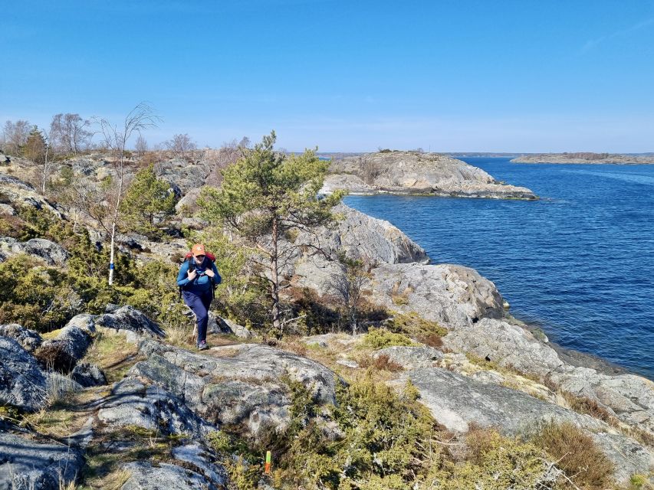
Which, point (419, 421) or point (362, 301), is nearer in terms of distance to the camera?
point (419, 421)

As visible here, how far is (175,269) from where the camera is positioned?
18844 mm

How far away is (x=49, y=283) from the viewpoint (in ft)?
35.6

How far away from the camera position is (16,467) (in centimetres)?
329

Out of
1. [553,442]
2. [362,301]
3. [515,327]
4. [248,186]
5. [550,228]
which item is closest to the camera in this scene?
[553,442]

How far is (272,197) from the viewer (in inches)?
722

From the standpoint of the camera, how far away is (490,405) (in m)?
8.90

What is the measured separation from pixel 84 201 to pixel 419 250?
3367 cm

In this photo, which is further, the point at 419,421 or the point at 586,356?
the point at 586,356

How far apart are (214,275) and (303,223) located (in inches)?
449

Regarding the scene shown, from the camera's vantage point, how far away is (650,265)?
41.2m

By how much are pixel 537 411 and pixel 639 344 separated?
930 inches

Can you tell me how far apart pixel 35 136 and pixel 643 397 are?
7376 cm

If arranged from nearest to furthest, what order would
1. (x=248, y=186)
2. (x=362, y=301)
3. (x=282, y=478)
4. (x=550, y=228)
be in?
(x=282, y=478), (x=248, y=186), (x=362, y=301), (x=550, y=228)

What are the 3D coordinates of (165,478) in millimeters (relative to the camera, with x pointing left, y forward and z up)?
(1790, 3947, -2583)

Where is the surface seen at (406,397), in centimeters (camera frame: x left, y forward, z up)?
(-191, 856, -367)

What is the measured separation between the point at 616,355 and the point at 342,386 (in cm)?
2546

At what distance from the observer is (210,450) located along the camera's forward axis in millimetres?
5020

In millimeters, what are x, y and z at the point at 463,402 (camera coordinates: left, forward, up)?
(-3398, 8883, -3923)

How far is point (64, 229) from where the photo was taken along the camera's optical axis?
21.0m

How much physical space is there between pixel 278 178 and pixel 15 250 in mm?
11813

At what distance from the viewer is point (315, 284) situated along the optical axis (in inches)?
1117

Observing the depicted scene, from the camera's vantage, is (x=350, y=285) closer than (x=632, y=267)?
Yes
